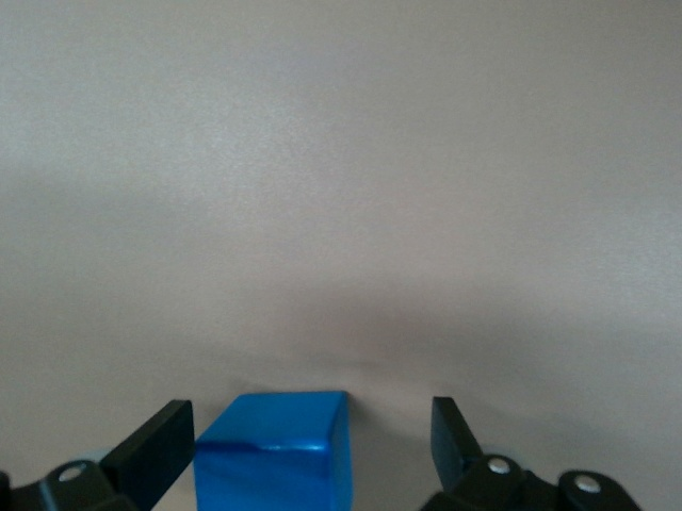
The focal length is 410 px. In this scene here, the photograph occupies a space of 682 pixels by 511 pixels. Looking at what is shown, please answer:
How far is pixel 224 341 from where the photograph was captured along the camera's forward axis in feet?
0.62

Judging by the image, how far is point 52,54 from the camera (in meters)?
0.19

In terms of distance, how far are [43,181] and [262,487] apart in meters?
0.17

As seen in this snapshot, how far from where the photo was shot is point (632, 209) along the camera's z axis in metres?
0.17

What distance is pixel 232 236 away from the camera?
0.19 metres

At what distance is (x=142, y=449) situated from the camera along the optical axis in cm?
11.4

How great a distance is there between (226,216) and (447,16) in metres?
0.13

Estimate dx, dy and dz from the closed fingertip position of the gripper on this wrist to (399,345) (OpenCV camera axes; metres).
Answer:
(0.035, -0.020, 0.019)

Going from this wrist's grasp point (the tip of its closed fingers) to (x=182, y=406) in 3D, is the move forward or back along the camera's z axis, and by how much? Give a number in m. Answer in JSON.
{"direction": "back", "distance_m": 0.023}

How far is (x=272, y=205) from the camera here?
0.18m

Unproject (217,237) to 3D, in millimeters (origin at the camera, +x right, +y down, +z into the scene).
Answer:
(-57, -9, 187)

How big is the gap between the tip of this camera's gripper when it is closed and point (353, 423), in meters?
0.03

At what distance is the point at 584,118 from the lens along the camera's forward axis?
175 millimetres

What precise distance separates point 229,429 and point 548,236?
5.94 inches

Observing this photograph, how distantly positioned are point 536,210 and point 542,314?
0.04 meters

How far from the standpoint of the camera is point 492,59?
0.580 ft

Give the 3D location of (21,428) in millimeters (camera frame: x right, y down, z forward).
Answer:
(-155, 82, 196)

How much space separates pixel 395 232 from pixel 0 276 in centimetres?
18.8

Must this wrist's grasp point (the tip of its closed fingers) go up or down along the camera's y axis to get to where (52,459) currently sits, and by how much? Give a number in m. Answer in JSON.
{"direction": "down", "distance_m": 0.037}

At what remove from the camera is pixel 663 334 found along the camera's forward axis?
0.17m

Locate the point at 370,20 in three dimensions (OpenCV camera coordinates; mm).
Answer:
(12, -104, 180)

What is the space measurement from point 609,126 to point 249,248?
0.16 m
